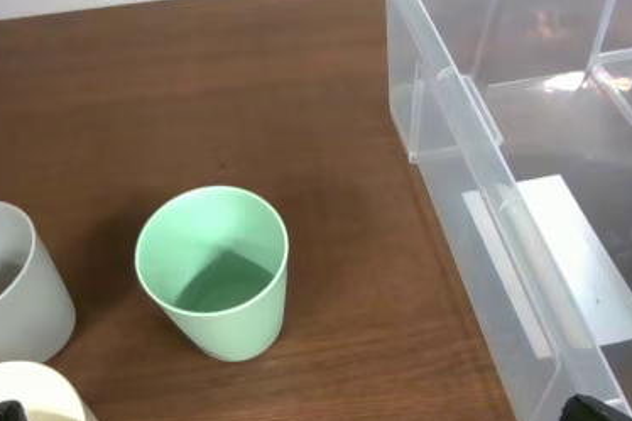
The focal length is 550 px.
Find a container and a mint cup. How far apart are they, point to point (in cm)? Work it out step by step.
Container: at (615, 56), depth ≈ 44.6 cm
Mint cup: at (210, 252), depth ≈ 33.1 cm
Gap in the image plane ≈ 35.0 cm
Depth gap = 44.6 - 33.1 = 11.5 cm
Total distance = √(gap in the image plane² + depth gap²) = √(35.0² + 11.5²) = 36.8 cm
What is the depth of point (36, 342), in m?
0.311
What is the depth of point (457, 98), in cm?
25.1
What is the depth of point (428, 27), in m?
0.275
